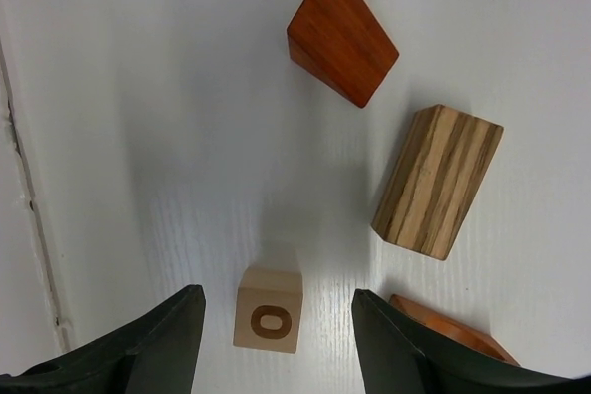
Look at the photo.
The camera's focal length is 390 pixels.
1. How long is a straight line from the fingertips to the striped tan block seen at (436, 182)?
8.3 cm
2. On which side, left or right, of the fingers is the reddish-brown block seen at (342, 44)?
right
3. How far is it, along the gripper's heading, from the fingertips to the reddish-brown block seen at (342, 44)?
8.2 cm
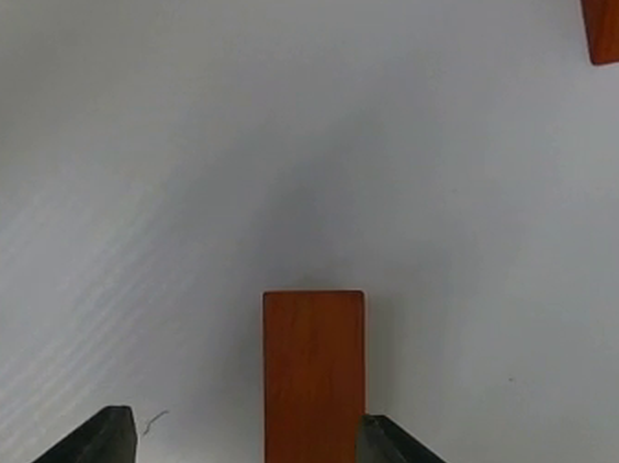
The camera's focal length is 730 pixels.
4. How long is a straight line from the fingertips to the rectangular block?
6.7 cm
